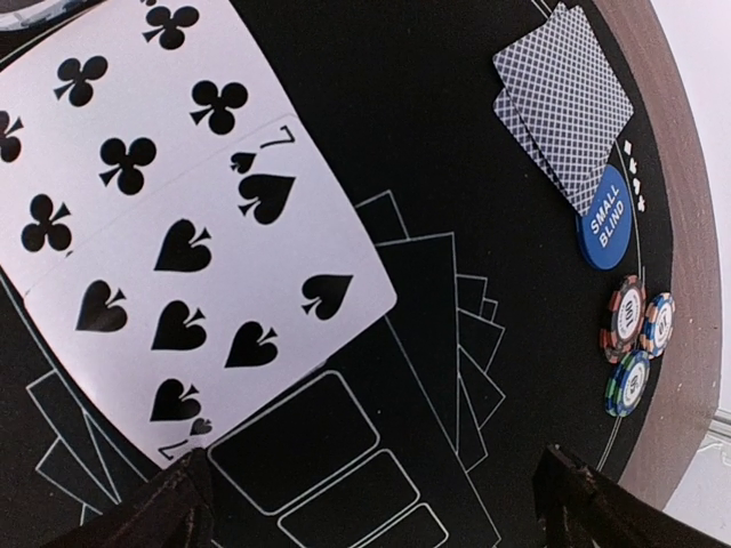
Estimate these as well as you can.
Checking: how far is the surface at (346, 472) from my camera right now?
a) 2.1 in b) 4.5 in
b
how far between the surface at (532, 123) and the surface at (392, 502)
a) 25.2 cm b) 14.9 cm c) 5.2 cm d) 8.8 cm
b
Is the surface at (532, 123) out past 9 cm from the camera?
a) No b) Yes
b
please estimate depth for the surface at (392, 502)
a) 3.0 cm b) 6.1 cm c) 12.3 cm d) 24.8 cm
c
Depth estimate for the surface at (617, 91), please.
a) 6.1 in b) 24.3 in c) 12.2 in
a
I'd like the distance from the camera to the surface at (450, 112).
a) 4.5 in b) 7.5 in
a
